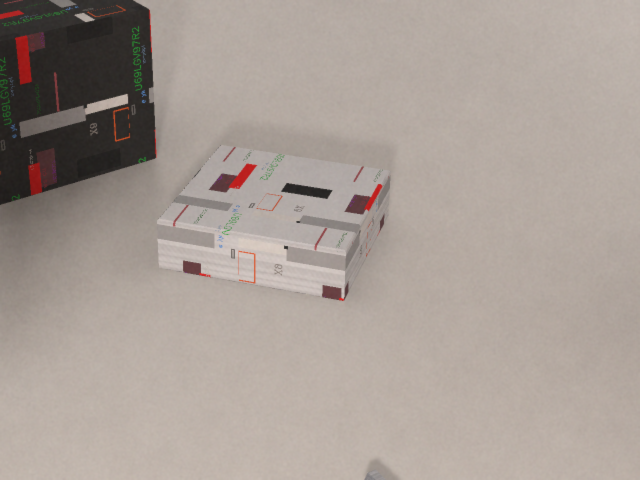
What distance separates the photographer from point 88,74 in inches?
23.84

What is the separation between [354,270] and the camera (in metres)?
0.55

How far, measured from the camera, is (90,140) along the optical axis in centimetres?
62.2

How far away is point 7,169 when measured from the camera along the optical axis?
23.61 inches

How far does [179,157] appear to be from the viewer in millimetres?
654

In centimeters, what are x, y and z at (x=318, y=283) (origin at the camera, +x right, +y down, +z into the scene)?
(-0.1, 1.8, 53.9)

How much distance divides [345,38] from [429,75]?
7.4 cm

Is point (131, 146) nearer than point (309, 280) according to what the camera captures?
No

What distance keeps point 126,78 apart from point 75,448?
0.734ft

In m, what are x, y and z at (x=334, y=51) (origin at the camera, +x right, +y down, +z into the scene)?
(0.009, -0.114, 0.782)

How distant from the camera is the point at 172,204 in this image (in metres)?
0.56

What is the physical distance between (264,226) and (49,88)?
130 mm

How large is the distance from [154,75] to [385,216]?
0.21 metres

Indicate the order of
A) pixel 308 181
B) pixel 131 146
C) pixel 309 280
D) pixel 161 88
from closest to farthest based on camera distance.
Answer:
pixel 309 280
pixel 308 181
pixel 131 146
pixel 161 88

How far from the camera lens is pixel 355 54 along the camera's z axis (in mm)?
779

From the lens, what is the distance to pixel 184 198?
0.56 meters

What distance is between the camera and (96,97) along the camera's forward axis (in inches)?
24.16

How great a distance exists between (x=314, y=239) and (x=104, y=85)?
146 millimetres

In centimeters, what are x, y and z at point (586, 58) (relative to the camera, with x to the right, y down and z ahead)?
(16.1, -11.0, 78.2)

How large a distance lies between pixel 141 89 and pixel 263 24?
0.21 metres

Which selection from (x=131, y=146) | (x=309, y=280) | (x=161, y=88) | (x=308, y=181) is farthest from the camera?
(x=161, y=88)

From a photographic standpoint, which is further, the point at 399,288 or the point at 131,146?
the point at 131,146
